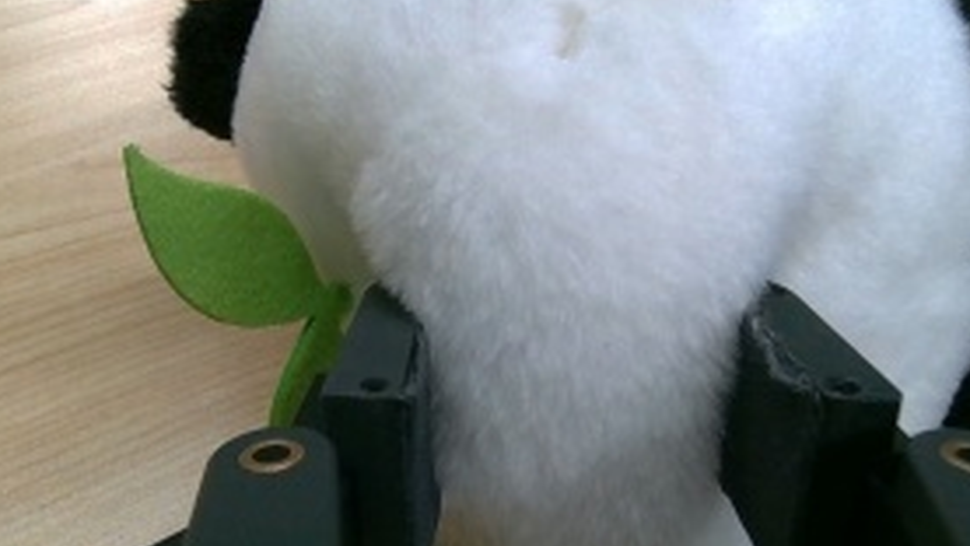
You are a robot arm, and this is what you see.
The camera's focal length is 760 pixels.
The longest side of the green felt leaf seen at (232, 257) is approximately 0.03 m.
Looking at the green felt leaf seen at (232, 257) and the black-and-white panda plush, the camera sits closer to the black-and-white panda plush.
